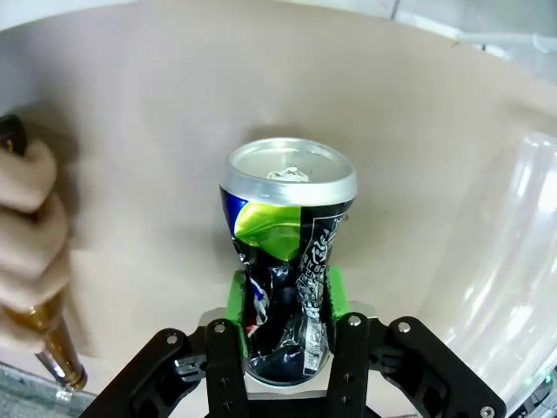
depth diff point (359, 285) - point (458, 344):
-0.036 meters
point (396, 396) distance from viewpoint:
0.237 meters
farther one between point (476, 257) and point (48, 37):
Point (476, 257)
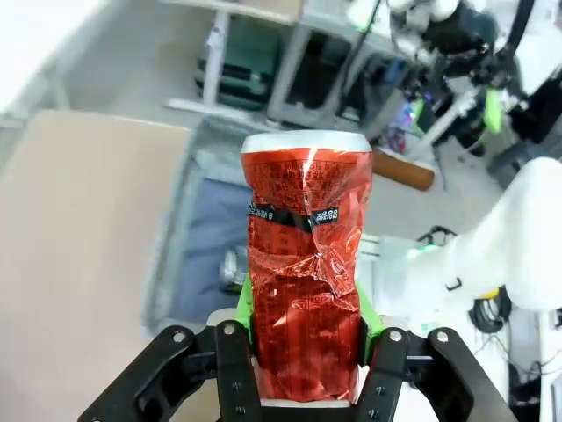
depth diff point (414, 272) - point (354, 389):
0.450 meters
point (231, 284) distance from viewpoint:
0.381 meters
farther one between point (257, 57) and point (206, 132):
Point (257, 57)
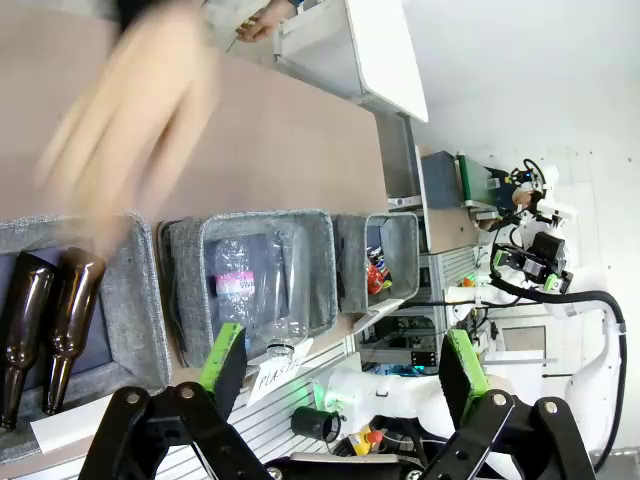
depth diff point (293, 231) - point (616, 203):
-1.707 meters
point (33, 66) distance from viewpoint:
0.323 meters
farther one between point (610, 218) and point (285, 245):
Point (610, 218)
